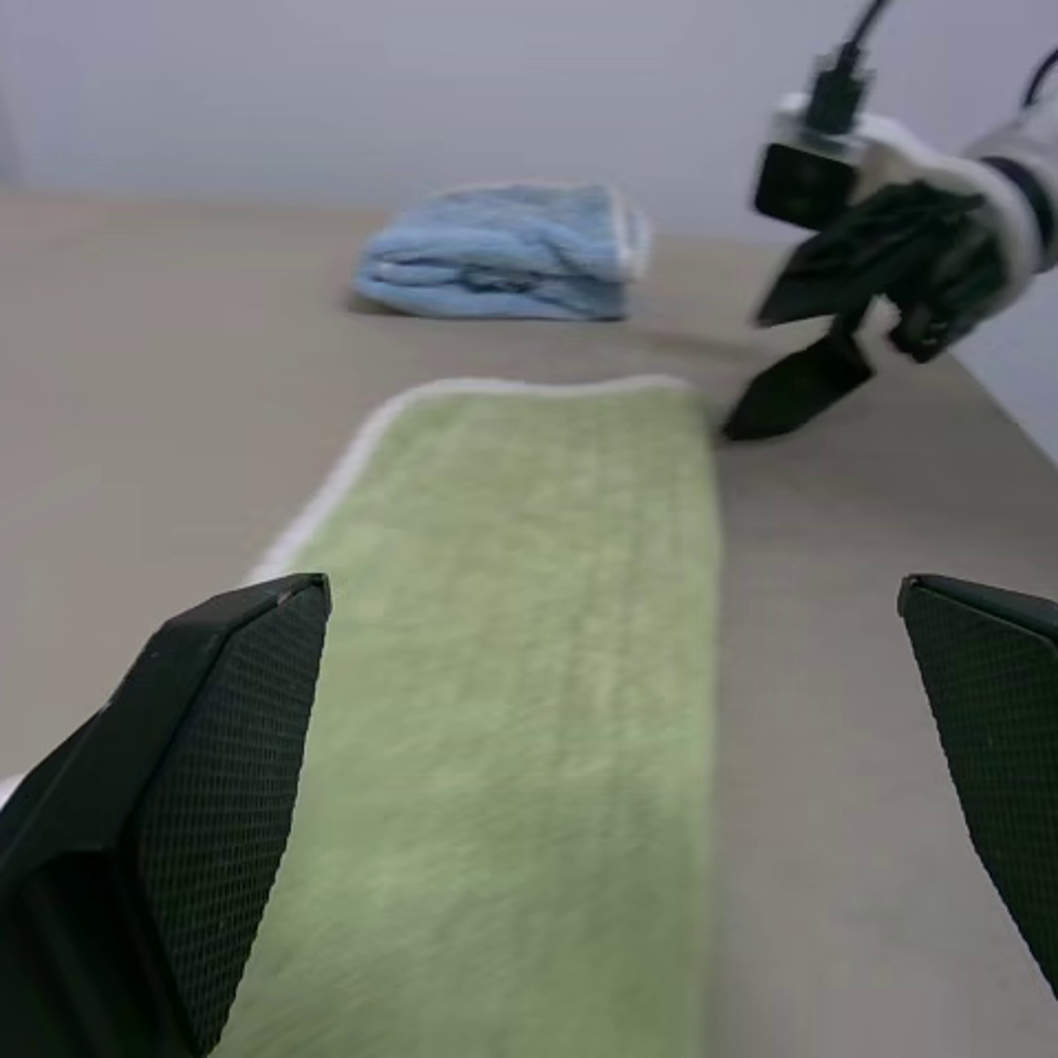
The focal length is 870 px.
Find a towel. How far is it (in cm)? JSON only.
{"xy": [503, 252], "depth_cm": 46.8}
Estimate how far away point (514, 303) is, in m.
0.474
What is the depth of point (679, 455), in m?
0.335
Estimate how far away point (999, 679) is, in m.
0.082
